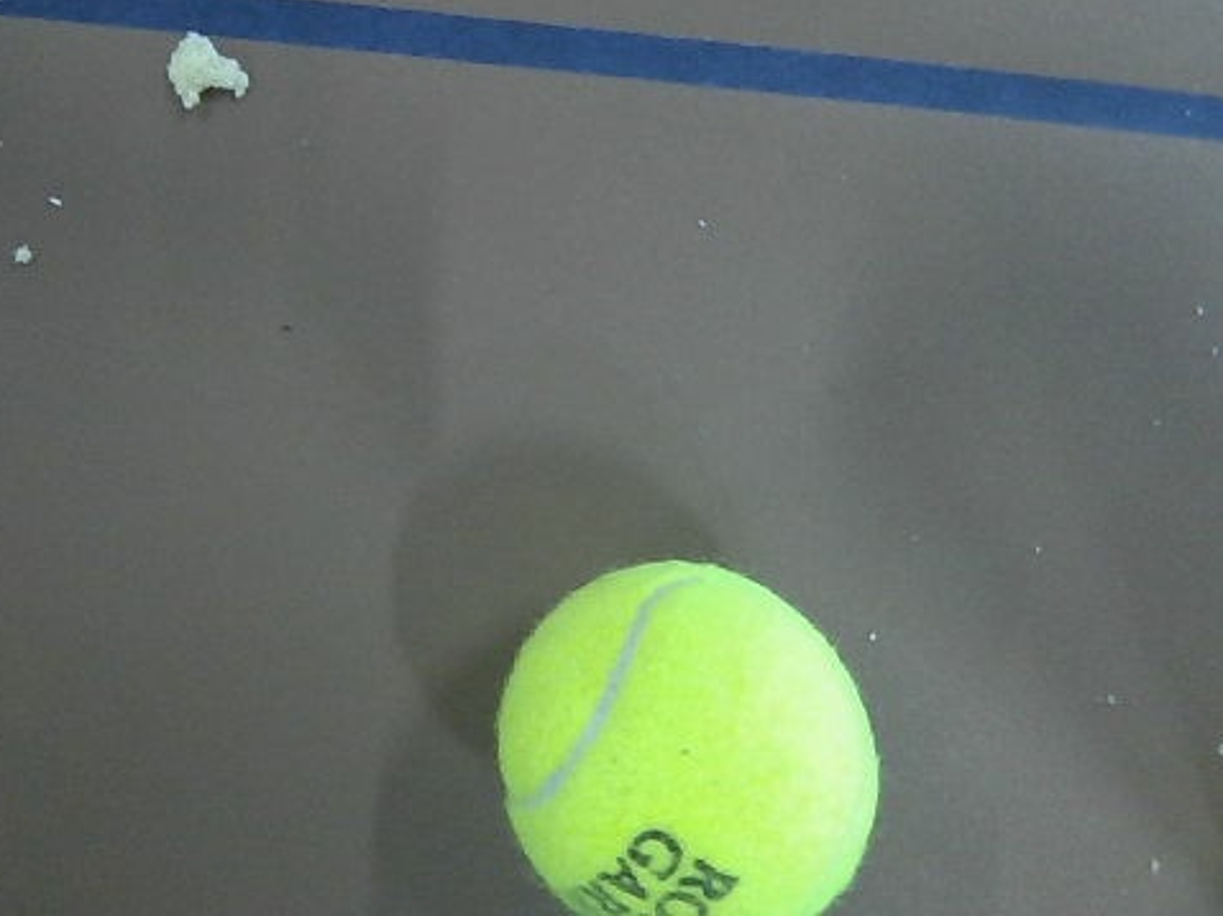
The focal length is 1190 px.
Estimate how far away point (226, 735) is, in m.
0.25
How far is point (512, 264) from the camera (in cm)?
24.9
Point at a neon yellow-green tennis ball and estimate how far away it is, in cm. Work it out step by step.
Location: (689, 761)
Edges: (500, 738), (871, 738)
Apparent size = 871 - 500 = 371 px
True size ≈ 6.3 cm
Distance = focal length · true size / apparent size = 1190 · 6.3 / 371 = 20.2 cm
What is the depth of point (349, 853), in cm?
24.7
